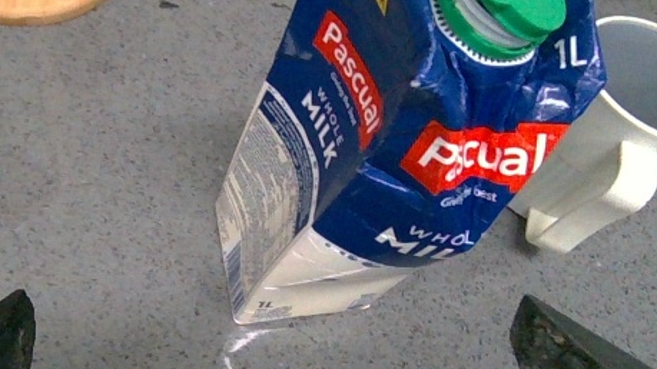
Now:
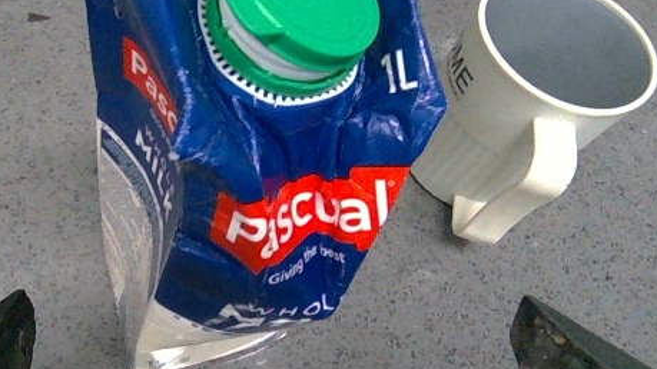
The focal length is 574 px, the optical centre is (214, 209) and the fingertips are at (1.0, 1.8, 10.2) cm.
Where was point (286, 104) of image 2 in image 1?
[486, 64]
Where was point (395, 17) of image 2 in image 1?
[574, 12]
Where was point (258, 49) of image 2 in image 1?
[479, 17]
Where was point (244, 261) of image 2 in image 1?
[425, 184]
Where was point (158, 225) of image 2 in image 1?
[310, 173]
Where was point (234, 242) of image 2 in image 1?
[424, 166]
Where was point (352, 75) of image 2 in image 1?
[533, 51]
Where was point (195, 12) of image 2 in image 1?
out of view
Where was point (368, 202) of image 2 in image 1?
[528, 151]
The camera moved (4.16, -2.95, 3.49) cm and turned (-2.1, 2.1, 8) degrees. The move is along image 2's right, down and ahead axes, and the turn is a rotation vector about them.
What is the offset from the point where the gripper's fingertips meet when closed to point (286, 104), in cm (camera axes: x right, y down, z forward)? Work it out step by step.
Same point in image 1: (486, 64)
Lens distortion: small
Without the rotation = (486, 64) rotated by (2.1, -2.1, -8) degrees = (440, 9)
Shift in x = 440 - 286 = 154 px
Pixels from centre = 440 - 214 = 226 px
Depth = (focal length * move right - pixels from centre * move ahead) / shift = (574 * 4.16 - 226 * 3.49) / 154 = (2387.84 - 788.74) / 154 = 1599.1 / 154 = 10.4 cm
Right of the camera = (x - centre x) * depth / focal length = (286 - 214) * 10.4 / 574 = 1.3 cm
Down from the camera = (y - centre y) * depth / focal length = (104 - 209) * 10.4 / 574 = -1.9 cm
Offset = (right, down, depth) - fingertips = (1.3, -1.9, 10.4) - (1.0, 1.8, 10.2) = (0.3, -3.7, 0.2) cm
Would closing now pinch that exact spot? no
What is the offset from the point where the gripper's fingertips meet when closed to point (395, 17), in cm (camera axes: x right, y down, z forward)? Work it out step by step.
Same point in image 1: (574, 12)
Lens distortion: small
Without the rotation = (574, 12) rotated by (2.1, -2.1, -8) degrees = (519, -54)
Shift in x = 519 - 395 = 124 px
Pixels from centre = 519 - 214 = 305 px
Depth = (focal length * move right - pixels from centre * move ahead) / shift = (574 * 4.16 - 305 * 3.49) / 124 = (2387.84 - 1064.45) / 124 = 1323.39 / 124 = 10.7 cm
Right of the camera = (x - centre x) * depth / focal length = (395 - 214) * 10.7 / 574 = 3.4 cm
Down from the camera = (y - centre y) * depth / focal length = (17 - 209) * 10.7 / 574 = -3.6 cm
Offset = (right, down, depth) - fingertips = (3.4, -3.6, 10.7) - (1.0, 1.8, 10.2) = (2.4, -5.4, 0.5) cm
Would closing now pinch that exact spot? no
